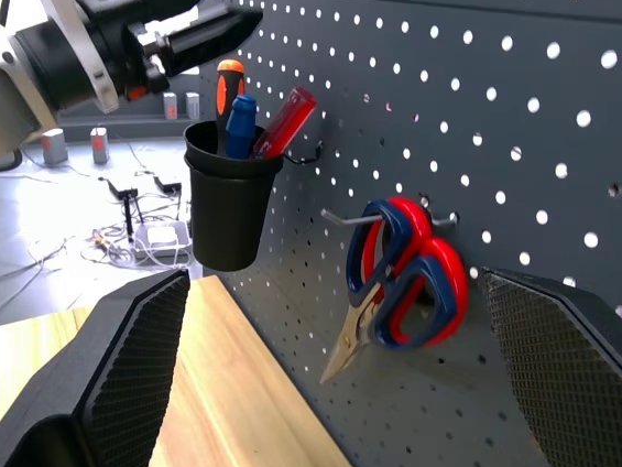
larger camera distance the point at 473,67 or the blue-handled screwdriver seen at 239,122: blue-handled screwdriver seen at 239,122
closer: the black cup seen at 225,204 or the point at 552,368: point at 552,368
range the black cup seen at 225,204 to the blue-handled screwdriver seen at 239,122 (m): 0.06
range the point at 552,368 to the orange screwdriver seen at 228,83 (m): 0.32
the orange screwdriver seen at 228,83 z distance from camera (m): 0.35
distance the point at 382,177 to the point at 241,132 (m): 0.12
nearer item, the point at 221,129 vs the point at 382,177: point at 382,177
